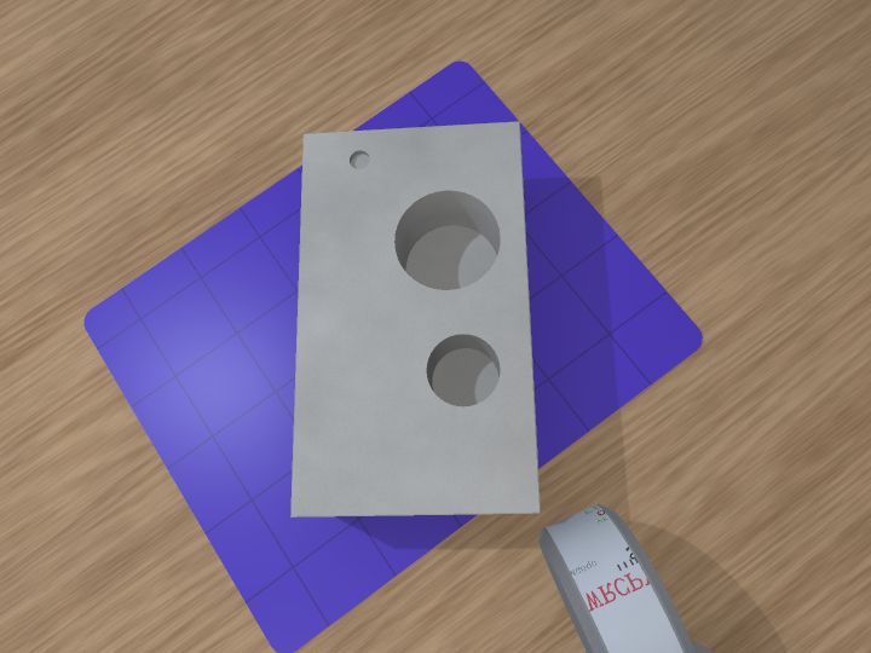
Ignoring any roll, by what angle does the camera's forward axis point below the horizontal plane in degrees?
About 76 degrees.
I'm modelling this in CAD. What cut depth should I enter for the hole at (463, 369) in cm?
About 3.1 cm.
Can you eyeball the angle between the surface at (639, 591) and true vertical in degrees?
About 75 degrees.
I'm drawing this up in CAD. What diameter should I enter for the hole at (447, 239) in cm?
About 4.9 cm.
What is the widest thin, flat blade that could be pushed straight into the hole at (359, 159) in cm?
About 1.0 cm.
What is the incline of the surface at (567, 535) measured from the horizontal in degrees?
About 63 degrees.
